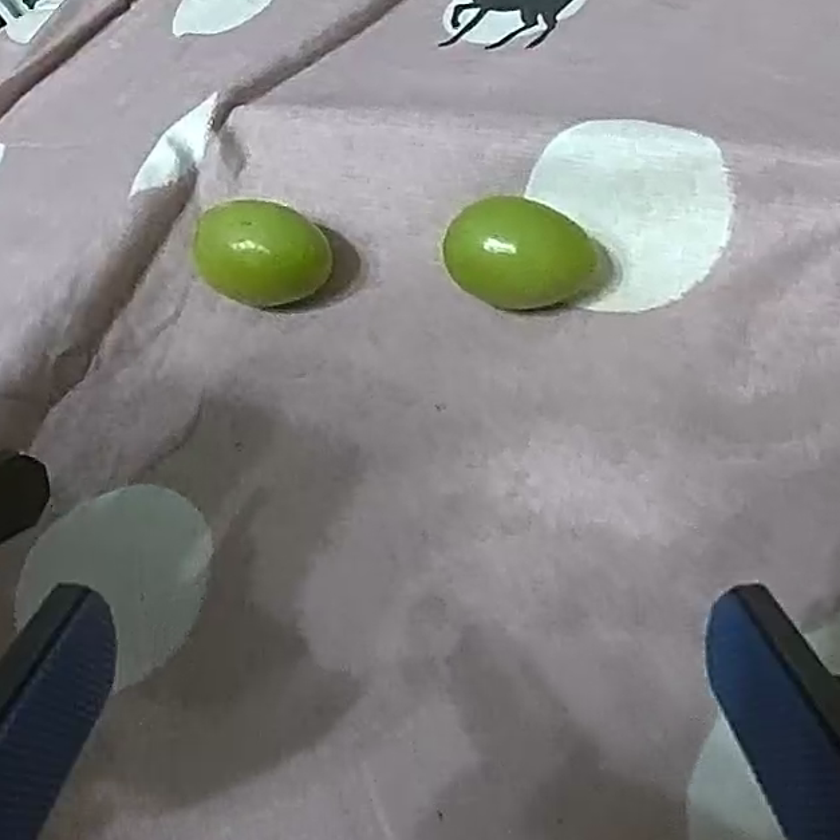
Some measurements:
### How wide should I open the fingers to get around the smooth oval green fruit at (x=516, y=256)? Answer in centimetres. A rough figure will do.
about 4 cm

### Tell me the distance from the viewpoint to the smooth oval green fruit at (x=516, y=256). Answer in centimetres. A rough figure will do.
about 23 cm

